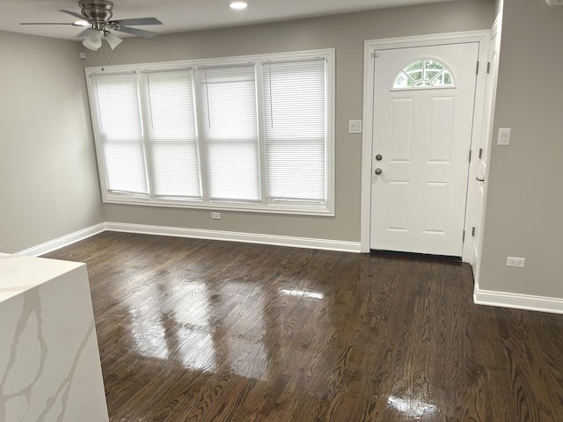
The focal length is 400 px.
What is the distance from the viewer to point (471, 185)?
383cm

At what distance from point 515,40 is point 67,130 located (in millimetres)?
4717

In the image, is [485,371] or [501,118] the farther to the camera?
[501,118]

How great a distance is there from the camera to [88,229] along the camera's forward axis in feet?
17.2

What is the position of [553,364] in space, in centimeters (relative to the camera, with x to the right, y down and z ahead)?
(163, 92, 240)

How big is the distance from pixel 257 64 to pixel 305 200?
61.2 inches

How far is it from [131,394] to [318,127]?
3.01m

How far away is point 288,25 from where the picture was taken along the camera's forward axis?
4.06 meters

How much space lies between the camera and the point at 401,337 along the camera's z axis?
2.75 metres

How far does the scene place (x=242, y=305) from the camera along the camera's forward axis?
325 cm

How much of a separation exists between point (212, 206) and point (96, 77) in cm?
218

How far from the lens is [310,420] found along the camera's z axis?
202 cm

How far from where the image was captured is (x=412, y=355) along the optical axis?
2.54m

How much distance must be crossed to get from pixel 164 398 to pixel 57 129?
12.5 feet

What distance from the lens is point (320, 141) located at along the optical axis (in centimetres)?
425

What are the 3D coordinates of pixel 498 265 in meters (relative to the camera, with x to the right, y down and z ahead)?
(1.67, 0.42, 3.09)

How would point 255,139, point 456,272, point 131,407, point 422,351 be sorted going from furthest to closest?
point 255,139 > point 456,272 > point 422,351 > point 131,407

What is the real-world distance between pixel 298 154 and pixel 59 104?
114 inches

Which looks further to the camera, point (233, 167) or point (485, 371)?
point (233, 167)

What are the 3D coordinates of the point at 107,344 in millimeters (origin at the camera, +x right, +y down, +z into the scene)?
(-1194, 916, 2754)

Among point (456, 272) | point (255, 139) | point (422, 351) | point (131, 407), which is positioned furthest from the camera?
point (255, 139)

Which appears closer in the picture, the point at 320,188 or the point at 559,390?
the point at 559,390

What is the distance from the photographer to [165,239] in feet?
16.6
